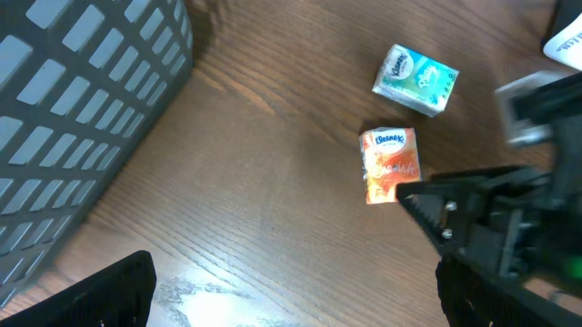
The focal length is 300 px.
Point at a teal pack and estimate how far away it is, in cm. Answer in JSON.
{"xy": [415, 81], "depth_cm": 30.6}
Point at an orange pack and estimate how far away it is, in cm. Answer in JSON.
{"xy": [386, 143], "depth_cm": 29.8}
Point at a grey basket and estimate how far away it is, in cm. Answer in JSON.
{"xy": [95, 54], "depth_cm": 17.7}
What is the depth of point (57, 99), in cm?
16.9
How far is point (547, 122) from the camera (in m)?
0.163
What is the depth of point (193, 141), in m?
0.323
